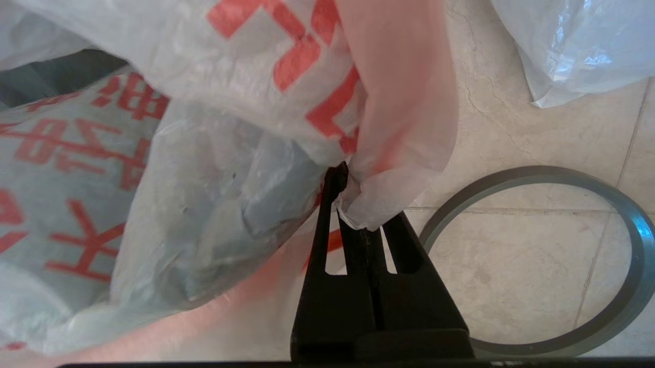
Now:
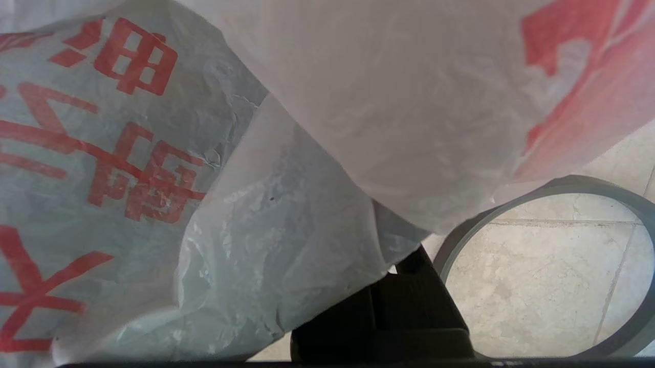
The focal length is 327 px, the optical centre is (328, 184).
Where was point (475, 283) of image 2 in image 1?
[455, 268]
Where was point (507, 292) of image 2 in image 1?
[487, 276]
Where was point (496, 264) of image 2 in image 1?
[474, 250]
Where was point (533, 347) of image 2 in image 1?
[515, 329]
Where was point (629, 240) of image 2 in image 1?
[604, 228]
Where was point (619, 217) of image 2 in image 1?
[593, 206]
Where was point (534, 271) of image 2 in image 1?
[512, 257]
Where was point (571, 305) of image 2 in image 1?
[550, 290]
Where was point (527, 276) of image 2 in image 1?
[505, 262]
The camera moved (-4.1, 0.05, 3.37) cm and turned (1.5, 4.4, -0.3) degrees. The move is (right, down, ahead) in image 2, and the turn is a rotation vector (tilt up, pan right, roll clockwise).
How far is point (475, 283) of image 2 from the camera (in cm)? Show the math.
In image 1: (455, 268)
Lens distortion: small
Without the rotation = (455, 268) rotated by (-1.5, -4.4, 0.3) degrees = (427, 275)
Shift in x = 427 - 475 = -48 px
Pixels from centre = 427 - 328 = 99 px
Depth = (focal length * move right - pixels from centre * move ahead) / shift = (327 * (-4.1) - 99 * 3.37) / (-48) = (-1340.7 - 333.63) / (-48) = -1674.33 / (-48) = 34.9 cm
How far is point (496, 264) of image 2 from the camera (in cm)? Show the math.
In image 1: (474, 250)
Lens distortion: small
Without the rotation = (474, 250) rotated by (-1.5, -4.4, 0.3) degrees = (445, 257)
Shift in x = 445 - 496 = -51 px
Pixels from centre = 445 - 328 = 117 px
Depth = (focal length * move right - pixels from centre * move ahead) / shift = (327 * (-4.1) - 117 * 3.37) / (-51) = (-1340.7 - 394.29) / (-51) = -1734.99 / (-51) = 34.0 cm
